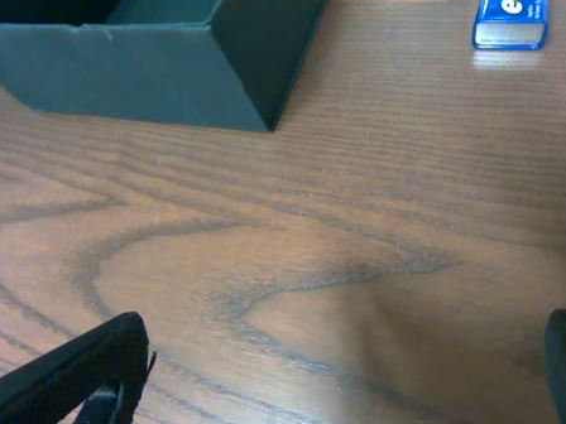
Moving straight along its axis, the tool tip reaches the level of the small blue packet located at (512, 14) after 6.8 in.
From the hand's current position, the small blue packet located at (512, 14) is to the right.
